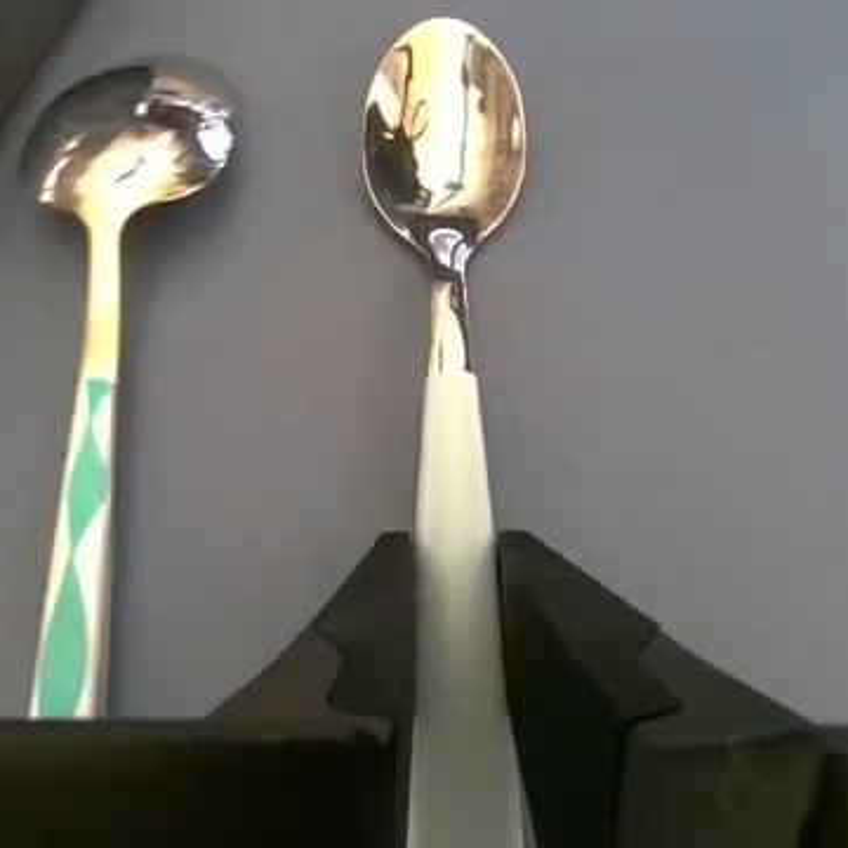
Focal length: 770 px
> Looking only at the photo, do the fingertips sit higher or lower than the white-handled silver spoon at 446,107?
lower
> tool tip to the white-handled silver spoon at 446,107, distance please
2.7 inches
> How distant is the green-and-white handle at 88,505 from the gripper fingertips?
2.0 inches
